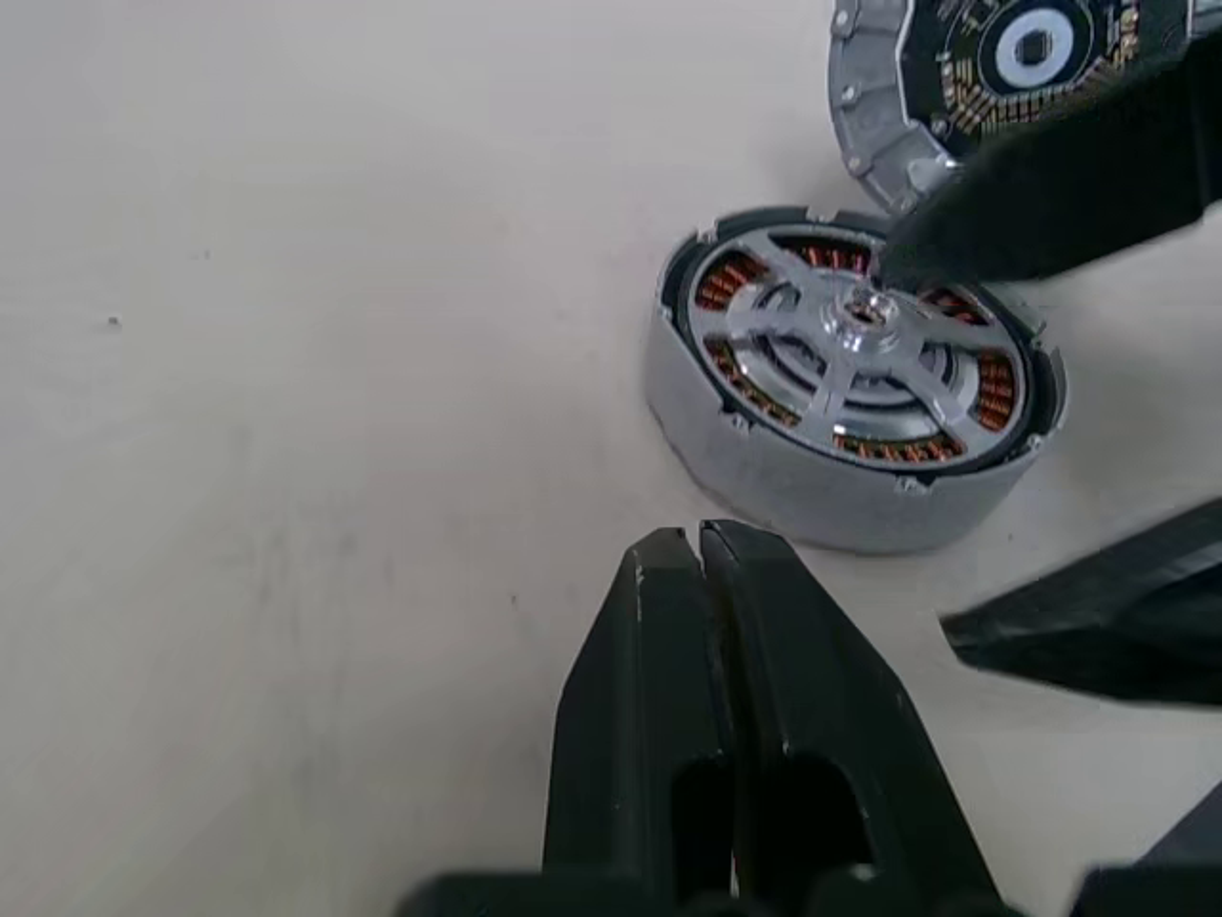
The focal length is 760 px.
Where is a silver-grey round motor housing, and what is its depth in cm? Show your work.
Position in the image: (863, 419)
Opposite edges: (661, 281), (1012, 483)
Span in the image = sqrt((1012 - 661)^2 + (483 - 281)^2) = 405 px
Physical span ≈ 8.4 cm
Depth = focal length * physical span / span in the image = 760 * 8.4 / 405 = 15.8 cm
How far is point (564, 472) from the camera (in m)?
0.154
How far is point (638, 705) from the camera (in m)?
0.062
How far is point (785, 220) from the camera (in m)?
0.184
